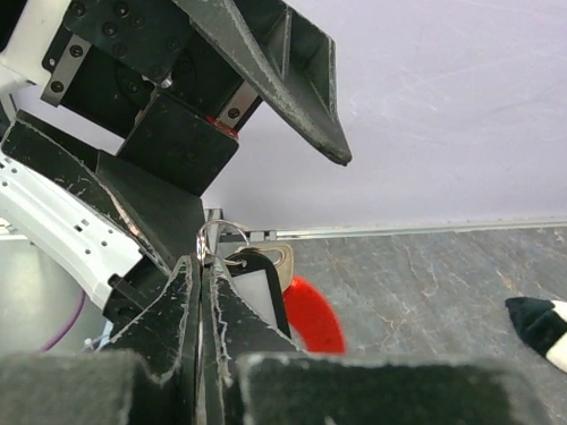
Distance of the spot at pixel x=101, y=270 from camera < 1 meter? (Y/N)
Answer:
Y.
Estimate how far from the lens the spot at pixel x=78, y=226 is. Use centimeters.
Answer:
~45.6 centimeters.
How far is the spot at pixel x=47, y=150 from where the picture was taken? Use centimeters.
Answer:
~20.5 centimeters.
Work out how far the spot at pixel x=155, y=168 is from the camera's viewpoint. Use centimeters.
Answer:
~23.9 centimeters.
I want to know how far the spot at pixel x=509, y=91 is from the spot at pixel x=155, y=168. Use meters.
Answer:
~0.608 meters.
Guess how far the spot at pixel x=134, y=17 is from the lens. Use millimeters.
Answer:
~196 millimeters.
